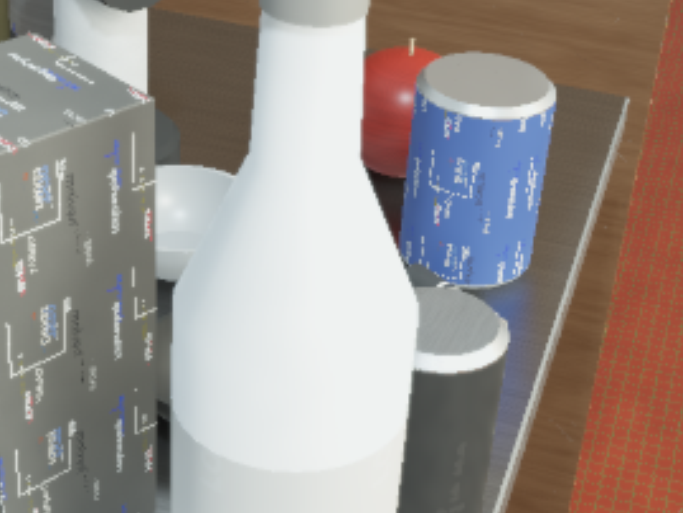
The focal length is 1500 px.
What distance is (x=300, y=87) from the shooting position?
0.409 m

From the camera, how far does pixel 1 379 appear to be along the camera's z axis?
549mm

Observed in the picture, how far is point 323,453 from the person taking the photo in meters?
0.450

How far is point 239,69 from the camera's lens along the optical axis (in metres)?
1.032

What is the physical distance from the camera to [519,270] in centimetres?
82.3

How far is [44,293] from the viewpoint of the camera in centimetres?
54.7

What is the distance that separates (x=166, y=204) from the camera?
0.845 metres

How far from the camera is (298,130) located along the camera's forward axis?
16.37 inches

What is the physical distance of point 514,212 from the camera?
794mm
